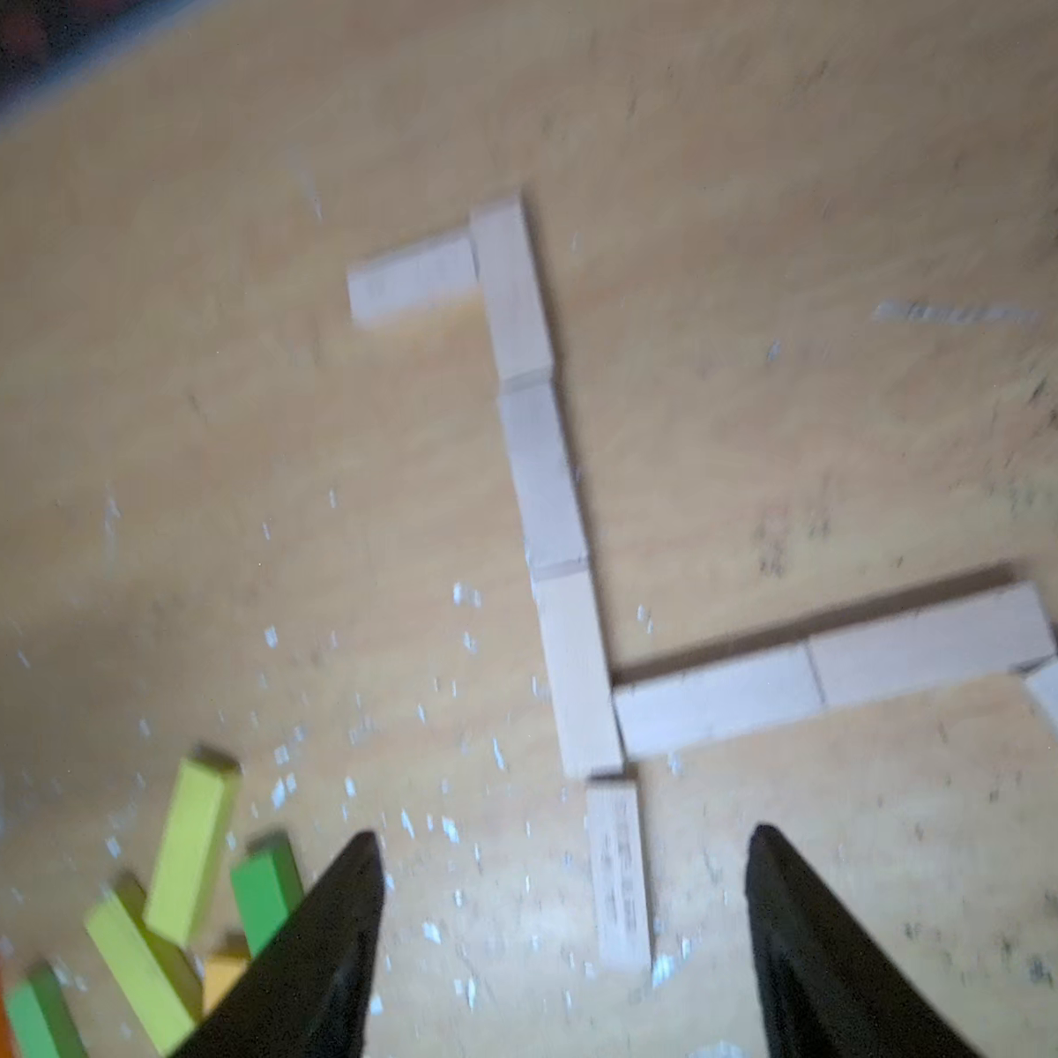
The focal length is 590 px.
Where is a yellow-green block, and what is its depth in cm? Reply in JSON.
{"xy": [149, 967], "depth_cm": 33.1}
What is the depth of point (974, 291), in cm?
26.3
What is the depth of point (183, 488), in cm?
36.4
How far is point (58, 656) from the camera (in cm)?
38.0
